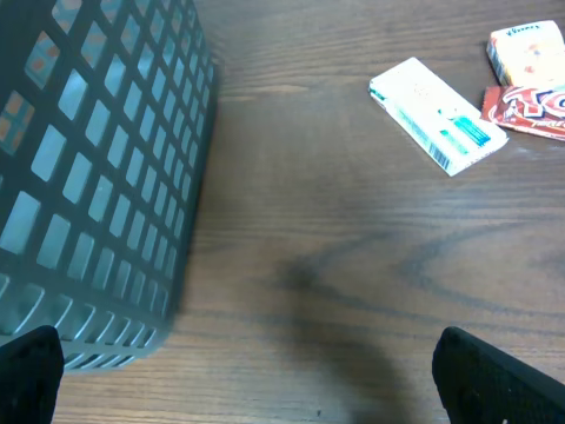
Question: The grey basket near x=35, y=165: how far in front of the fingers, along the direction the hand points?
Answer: Close to 0.089 m.

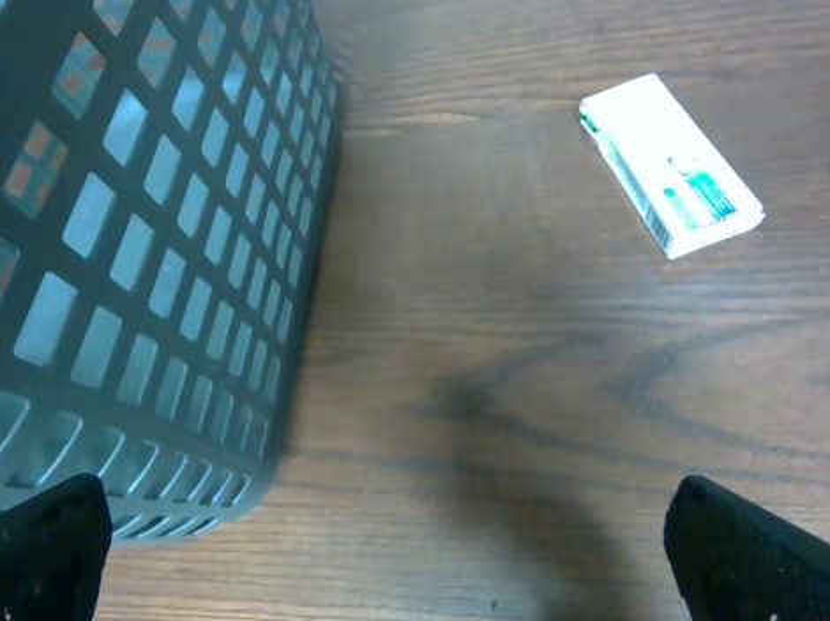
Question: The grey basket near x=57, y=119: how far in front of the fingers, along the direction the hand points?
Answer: Close to 0.094 m.

